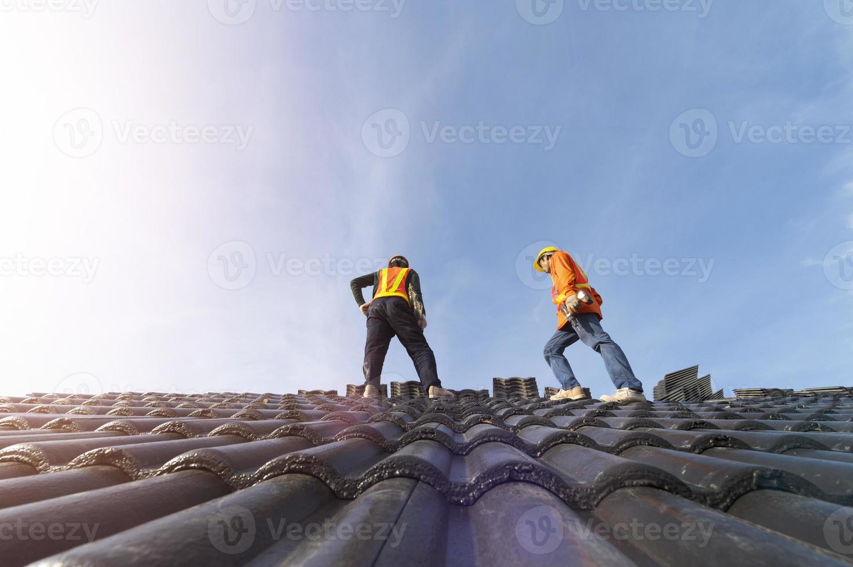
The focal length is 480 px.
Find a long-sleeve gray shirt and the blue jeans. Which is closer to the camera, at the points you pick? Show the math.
Long-sleeve gray shirt: at (374, 282), depth ~ 502.5 cm
Blue jeans: at (597, 345), depth ~ 432.2 cm
Compare the depths: 432.2 < 502.5
Closer to the camera: blue jeans
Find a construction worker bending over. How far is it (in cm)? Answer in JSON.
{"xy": [581, 330], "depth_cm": 443.3}
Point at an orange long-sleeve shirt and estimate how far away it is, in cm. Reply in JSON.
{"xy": [570, 286], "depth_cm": 446.5}
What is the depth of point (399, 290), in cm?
475.0
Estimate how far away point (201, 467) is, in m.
1.68
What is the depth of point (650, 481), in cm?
156.9
